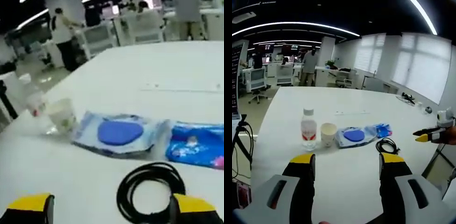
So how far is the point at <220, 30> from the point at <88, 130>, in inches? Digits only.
120.9
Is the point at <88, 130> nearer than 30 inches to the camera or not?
Yes.
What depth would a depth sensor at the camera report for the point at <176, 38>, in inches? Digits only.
120.4
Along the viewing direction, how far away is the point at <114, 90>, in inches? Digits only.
24.0
